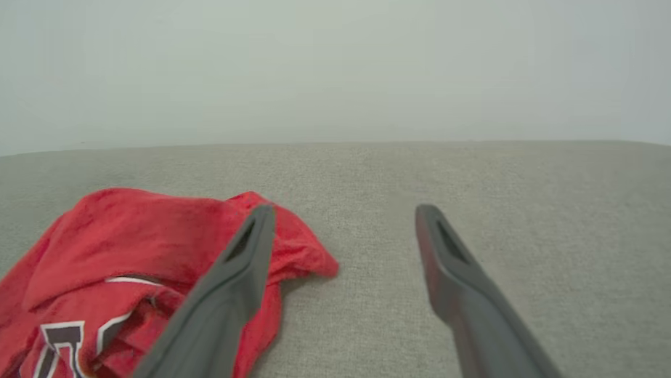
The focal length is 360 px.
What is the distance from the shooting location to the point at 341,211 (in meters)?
0.327

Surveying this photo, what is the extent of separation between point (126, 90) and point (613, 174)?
73.8 cm

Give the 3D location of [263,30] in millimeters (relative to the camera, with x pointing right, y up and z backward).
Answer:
(-109, 243, -545)

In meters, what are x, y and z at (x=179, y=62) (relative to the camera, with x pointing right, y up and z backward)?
(-0.261, 0.212, -0.595)

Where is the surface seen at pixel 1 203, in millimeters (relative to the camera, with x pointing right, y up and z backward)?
(-396, -17, -412)

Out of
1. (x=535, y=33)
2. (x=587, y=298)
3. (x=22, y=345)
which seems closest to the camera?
(x=22, y=345)

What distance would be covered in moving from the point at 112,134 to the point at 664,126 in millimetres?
977

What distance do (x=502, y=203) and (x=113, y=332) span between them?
30.3 cm

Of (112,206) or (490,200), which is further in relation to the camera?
(490,200)

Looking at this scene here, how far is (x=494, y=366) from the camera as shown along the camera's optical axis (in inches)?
2.46

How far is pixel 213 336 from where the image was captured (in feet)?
0.226

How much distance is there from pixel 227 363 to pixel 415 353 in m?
0.172

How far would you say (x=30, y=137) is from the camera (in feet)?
2.455

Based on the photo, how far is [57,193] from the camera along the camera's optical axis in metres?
0.414

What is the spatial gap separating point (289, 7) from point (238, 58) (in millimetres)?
118

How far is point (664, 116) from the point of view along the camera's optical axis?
1.737 ft

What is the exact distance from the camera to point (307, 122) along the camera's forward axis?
2.038ft

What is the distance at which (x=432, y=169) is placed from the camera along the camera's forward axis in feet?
1.251

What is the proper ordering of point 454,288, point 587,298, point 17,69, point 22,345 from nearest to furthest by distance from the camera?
point 454,288 < point 22,345 < point 587,298 < point 17,69

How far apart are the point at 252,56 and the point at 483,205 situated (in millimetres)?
432

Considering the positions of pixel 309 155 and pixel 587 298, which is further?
pixel 309 155

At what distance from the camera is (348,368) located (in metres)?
0.211

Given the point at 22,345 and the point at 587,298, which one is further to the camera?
the point at 587,298
